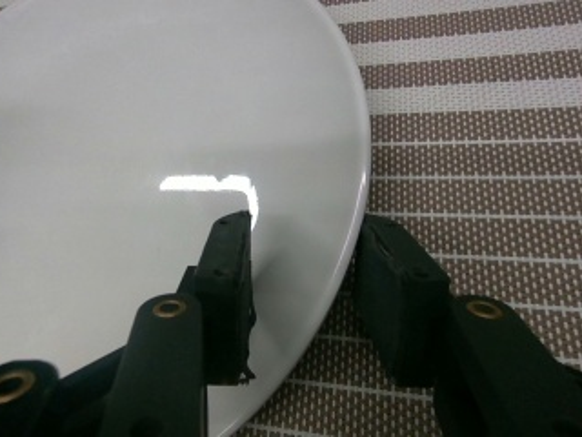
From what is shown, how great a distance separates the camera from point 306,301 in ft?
0.285

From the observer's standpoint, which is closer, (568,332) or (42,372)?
(42,372)

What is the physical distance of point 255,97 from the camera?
12.4 centimetres

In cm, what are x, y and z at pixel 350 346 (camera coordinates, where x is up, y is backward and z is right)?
(-3.6, -11.2, 1.6)

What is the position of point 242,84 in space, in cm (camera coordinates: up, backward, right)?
(4.4, -12.9, -1.6)

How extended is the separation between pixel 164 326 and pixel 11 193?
0.428ft

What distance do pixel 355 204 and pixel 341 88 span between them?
0.032m

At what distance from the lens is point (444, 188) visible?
12.5cm

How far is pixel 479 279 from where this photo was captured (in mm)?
112

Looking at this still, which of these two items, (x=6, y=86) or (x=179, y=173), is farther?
(x=6, y=86)

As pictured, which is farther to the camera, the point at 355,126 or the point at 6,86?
the point at 6,86

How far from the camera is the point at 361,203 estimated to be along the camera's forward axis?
9.0 cm

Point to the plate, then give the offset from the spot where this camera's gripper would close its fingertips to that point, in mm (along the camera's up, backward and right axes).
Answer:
[111,182], offset (19, -27, -68)

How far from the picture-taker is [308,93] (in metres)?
0.110

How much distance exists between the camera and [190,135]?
135 millimetres

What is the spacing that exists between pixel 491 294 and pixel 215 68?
113 mm

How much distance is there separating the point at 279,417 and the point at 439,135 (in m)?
0.100

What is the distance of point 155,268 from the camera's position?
0.375ft
